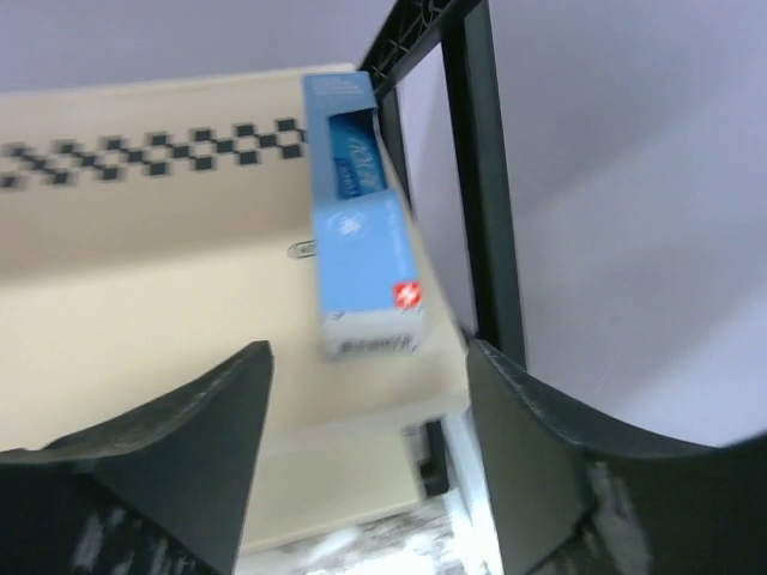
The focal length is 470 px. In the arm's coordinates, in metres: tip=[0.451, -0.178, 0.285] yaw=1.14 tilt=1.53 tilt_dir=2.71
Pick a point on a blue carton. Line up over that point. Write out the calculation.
Blue carton: pixel (372, 298)
Spot straight below the gripper: (366, 401)
Offset right in the picture ≈ 0.002 m
Offset up in the picture ≈ 0.023 m
Picture right, in the arm's axes = (cos(yaw), sin(yaw)) = (cos(1.14), sin(1.14)) = (0.418, 0.909)
Picture up, in the arm's axes = (-sin(yaw), cos(yaw)) = (-0.909, 0.418)
Move = offset right · picture right + offset up · picture up = 0.002 · (0.418, 0.909) + 0.023 · (-0.909, 0.418) = (-0.020, 0.011) m
Target = tip + move = (0.451, -0.178) + (-0.020, 0.011) = (0.431, -0.167) m
Length of the move = √((-0.020)² + 0.011²) = 0.023 m
Lined up before the move (within 0.02 m)? 0.023 ≥ 0.02, so no
